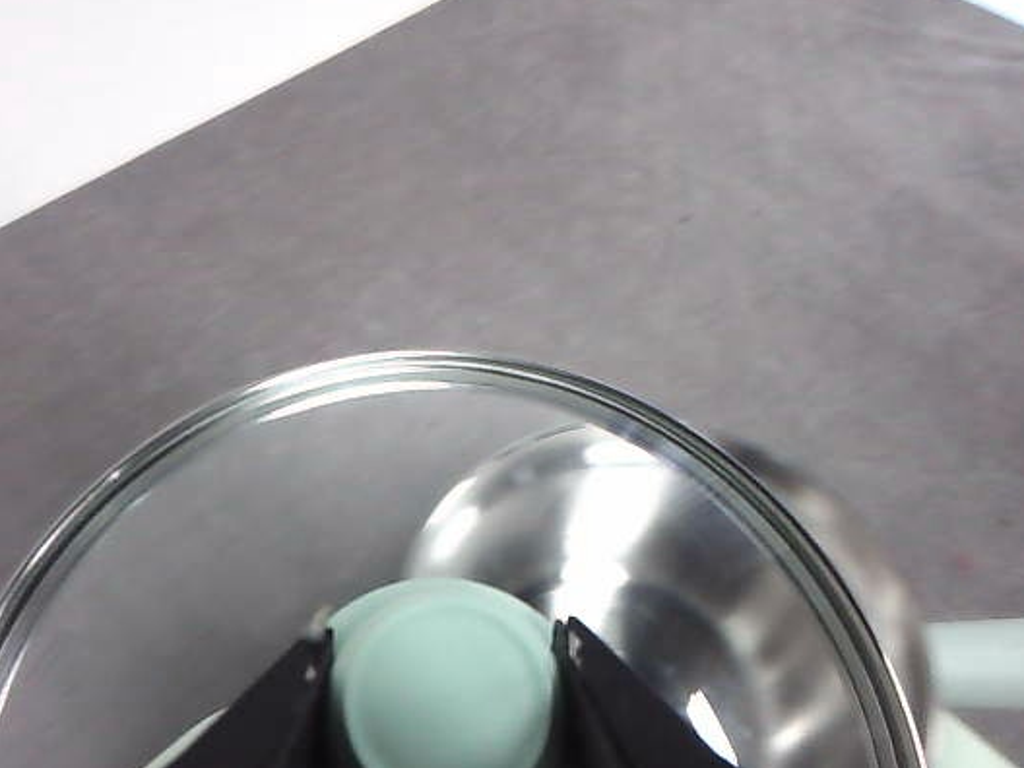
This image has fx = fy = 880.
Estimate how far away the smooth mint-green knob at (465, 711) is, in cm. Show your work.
True size: about 2.6 cm
Opposite edges: (332, 711), (553, 711)
Size in pixels = 553 - 332 = 221 px
Depth = focal length * true size / size in pixels = 880 * 2.6 / 221 = 10.4 cm
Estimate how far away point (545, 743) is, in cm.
10.3
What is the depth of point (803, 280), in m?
0.537
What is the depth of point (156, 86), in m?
0.571
